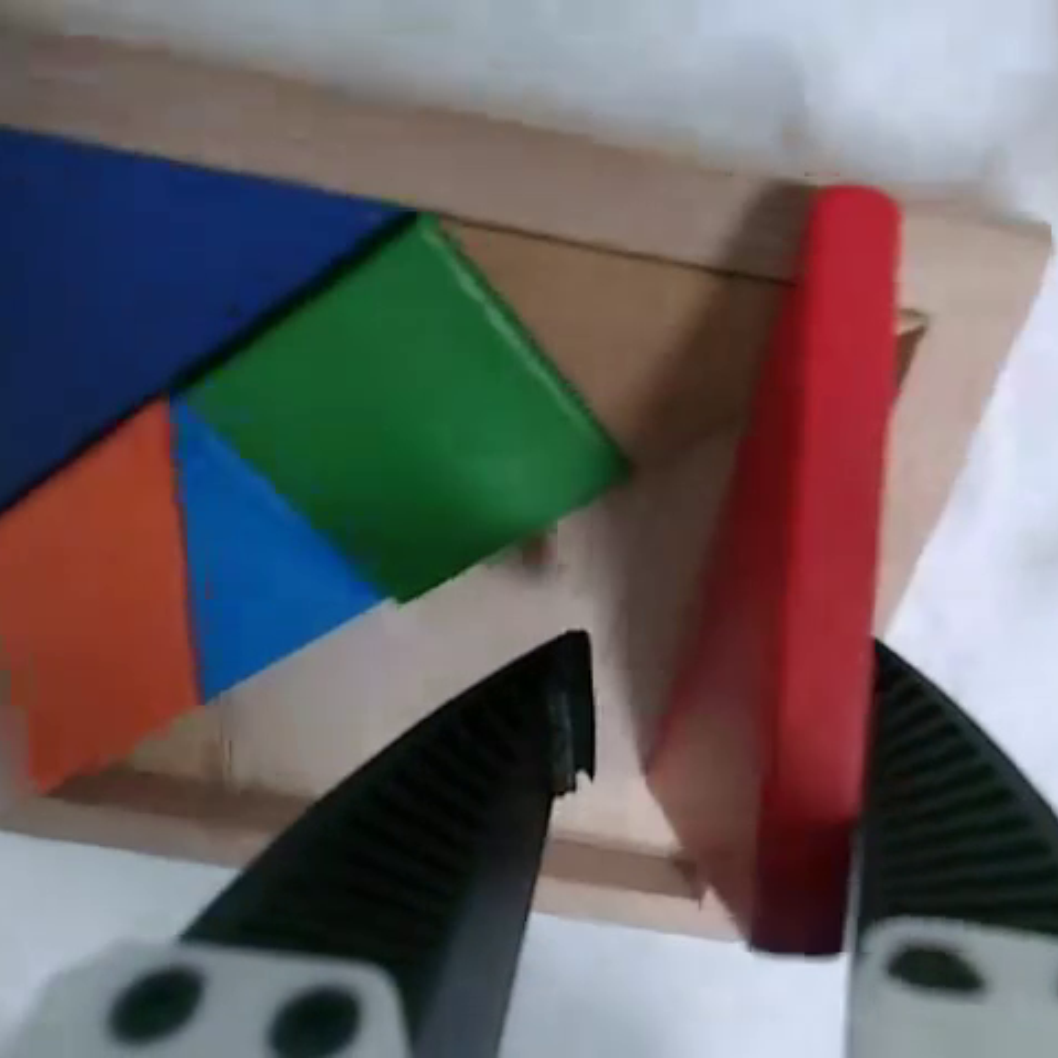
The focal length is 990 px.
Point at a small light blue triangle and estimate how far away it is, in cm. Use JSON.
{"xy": [265, 563], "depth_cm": 12.7}
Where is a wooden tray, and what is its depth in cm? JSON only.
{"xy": [477, 166], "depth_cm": 10.0}
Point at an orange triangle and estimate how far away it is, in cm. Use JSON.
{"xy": [78, 598], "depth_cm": 13.2}
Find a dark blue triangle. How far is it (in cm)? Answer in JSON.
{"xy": [78, 265], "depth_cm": 10.7}
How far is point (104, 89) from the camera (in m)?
0.098
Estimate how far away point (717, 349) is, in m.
0.111
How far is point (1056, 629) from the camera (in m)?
0.136
